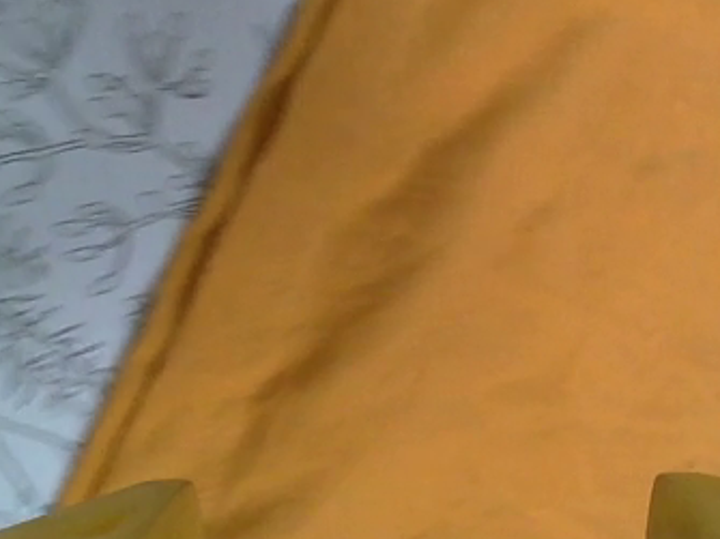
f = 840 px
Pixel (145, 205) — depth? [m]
0.175 meters
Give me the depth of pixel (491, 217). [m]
0.218 meters
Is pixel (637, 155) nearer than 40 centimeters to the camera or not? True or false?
True
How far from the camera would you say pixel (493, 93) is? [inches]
8.5 inches
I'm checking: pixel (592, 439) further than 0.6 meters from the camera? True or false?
False
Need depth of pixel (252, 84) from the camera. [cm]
18.5 centimeters
